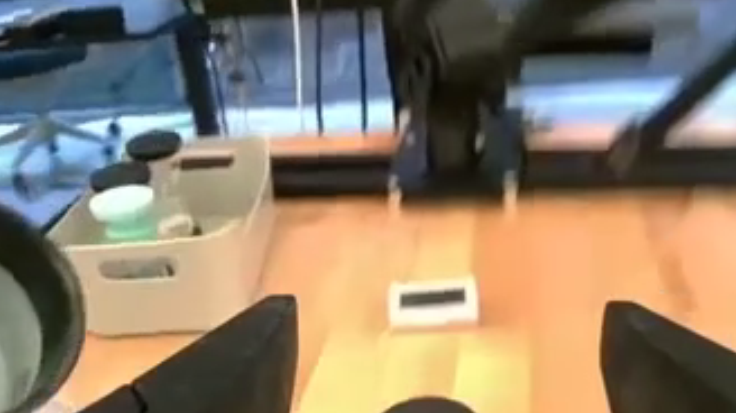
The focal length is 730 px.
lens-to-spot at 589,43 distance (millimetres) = 980
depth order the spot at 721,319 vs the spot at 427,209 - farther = spot at 427,209
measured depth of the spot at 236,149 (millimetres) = 671
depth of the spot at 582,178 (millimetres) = 659
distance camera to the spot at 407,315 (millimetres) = 506
